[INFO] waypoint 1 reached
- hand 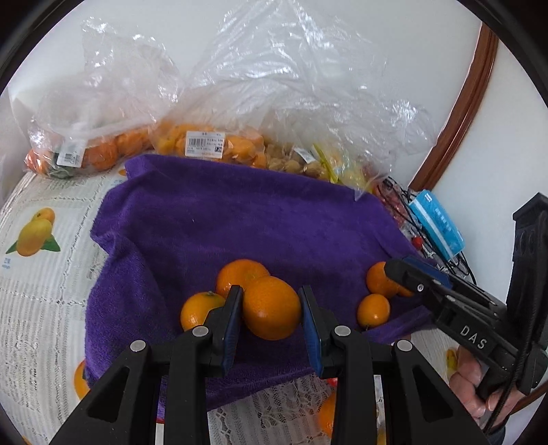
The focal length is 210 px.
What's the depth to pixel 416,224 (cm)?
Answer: 34.6 cm
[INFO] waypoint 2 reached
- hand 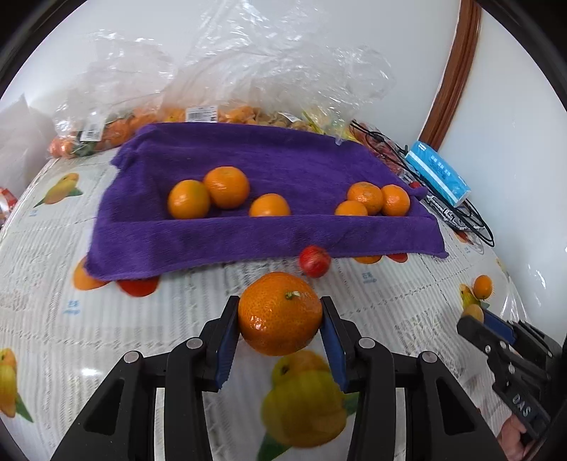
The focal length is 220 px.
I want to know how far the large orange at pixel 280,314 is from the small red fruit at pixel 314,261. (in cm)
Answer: 7.3 cm
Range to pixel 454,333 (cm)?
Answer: 15.4 cm
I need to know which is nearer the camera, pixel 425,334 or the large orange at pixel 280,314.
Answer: the large orange at pixel 280,314
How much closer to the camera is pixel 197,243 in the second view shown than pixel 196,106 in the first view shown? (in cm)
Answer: 5.9 cm
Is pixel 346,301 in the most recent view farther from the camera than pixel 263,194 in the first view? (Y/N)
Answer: N
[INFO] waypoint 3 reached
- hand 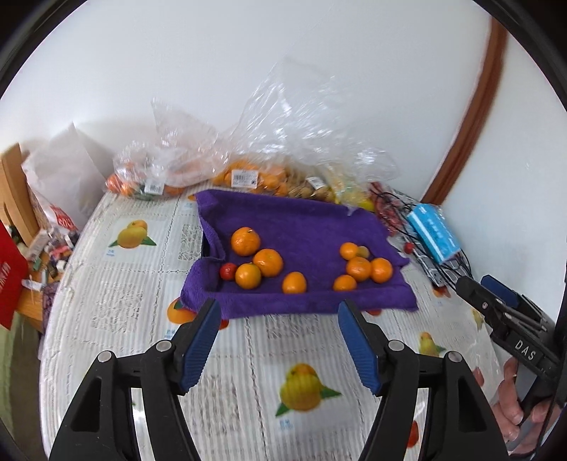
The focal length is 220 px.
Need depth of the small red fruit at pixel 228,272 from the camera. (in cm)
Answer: 28.2 cm
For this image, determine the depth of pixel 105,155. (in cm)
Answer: 40.8 cm
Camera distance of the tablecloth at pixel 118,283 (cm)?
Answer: 24.4 cm
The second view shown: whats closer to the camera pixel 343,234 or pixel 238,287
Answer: pixel 238,287
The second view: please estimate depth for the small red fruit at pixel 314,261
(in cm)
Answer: 15.5 cm
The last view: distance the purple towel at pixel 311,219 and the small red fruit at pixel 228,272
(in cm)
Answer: 21.7 cm
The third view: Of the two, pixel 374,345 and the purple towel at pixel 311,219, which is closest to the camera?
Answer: pixel 374,345
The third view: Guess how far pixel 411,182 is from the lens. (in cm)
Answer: 62.9 cm
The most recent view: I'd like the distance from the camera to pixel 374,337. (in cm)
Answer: 7.8 cm
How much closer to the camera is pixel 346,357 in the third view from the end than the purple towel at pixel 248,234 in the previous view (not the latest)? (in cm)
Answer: 8.2 cm
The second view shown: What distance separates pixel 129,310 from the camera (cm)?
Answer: 11.5 cm
